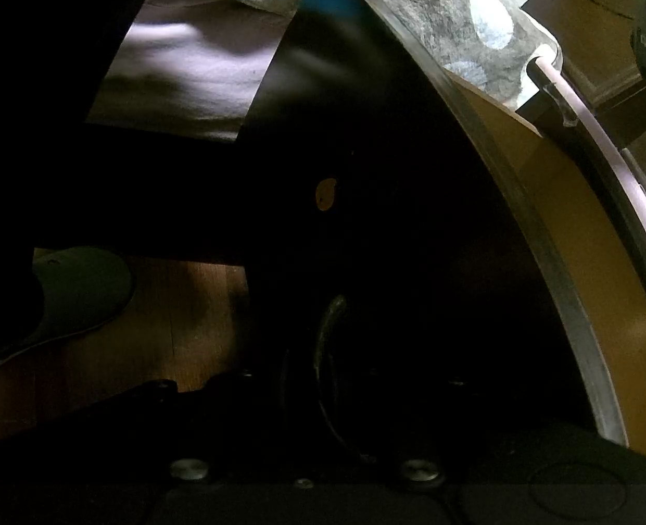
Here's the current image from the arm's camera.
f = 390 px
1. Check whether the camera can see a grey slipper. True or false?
True.
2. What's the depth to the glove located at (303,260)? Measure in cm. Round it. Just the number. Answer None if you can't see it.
None
